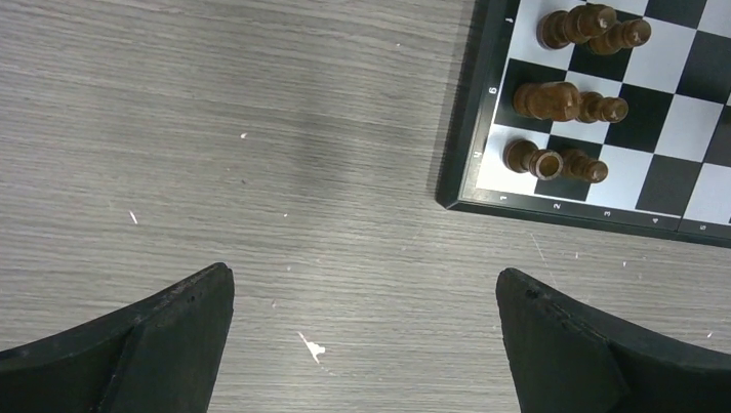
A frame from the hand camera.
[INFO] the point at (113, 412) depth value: 80mm.
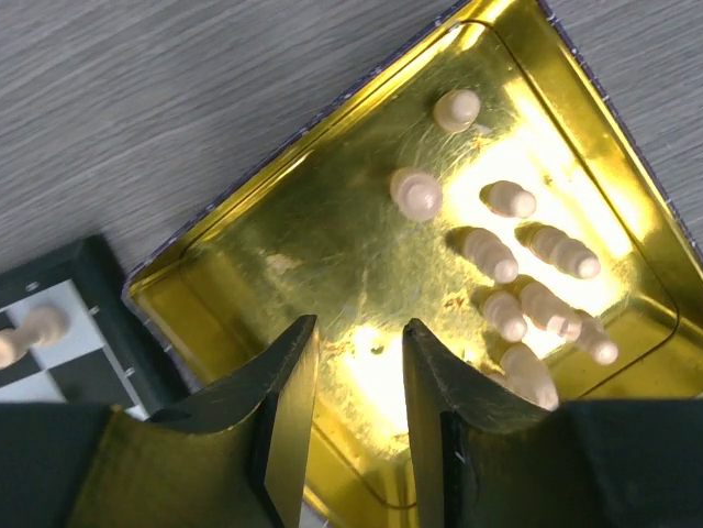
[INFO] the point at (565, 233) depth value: 196mm.
